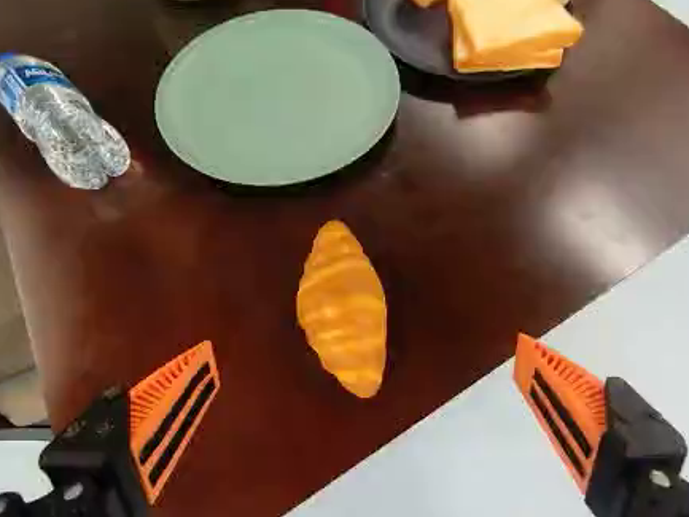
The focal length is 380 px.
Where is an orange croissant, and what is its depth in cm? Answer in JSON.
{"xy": [341, 296], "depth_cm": 27.6}
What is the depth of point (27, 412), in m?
0.572
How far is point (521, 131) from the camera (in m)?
0.396
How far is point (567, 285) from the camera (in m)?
0.325
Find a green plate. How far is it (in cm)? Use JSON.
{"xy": [277, 97], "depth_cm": 41.0}
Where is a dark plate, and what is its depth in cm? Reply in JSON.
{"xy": [414, 34], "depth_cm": 45.6}
